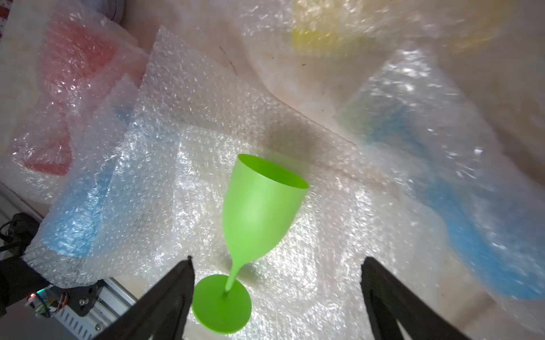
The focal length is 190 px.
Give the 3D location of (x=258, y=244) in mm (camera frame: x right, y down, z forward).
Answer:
(-16, 73, 194)

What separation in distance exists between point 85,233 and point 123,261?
0.065m

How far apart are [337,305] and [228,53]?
335 millimetres

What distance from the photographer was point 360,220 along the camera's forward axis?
232 millimetres

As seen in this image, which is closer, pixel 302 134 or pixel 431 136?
pixel 431 136

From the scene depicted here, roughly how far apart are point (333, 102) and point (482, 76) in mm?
157

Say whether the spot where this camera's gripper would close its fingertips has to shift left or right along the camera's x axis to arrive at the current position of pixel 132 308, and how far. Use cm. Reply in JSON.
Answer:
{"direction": "left", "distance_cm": 4.9}

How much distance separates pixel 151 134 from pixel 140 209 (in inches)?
3.55

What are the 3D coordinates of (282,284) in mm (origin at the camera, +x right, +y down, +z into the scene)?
(11, 147, 256)

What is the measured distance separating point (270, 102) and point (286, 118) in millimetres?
28

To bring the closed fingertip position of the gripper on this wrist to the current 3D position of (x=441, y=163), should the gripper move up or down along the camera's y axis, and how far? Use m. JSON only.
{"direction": "up", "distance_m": 0.053}

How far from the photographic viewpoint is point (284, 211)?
189 mm

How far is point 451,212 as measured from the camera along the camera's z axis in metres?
0.164

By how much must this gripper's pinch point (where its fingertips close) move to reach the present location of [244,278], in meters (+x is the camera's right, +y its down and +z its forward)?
(-0.041, 0.094, 0.172)

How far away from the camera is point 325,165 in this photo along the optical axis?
9.51 inches

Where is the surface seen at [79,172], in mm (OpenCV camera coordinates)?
(-211, 6, 207)

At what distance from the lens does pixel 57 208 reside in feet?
0.707

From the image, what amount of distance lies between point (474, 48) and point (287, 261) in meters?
0.314

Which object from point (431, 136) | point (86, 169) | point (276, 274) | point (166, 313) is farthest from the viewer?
point (276, 274)

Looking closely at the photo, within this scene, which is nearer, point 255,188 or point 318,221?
point 255,188

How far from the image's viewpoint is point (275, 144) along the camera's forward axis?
0.251 m

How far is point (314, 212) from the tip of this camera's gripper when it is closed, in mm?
153

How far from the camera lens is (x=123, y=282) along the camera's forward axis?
0.311 metres

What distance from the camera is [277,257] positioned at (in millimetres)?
256

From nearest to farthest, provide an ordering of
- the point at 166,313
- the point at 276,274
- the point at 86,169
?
the point at 166,313 → the point at 86,169 → the point at 276,274

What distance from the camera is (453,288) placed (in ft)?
0.740

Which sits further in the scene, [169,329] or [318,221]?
[318,221]
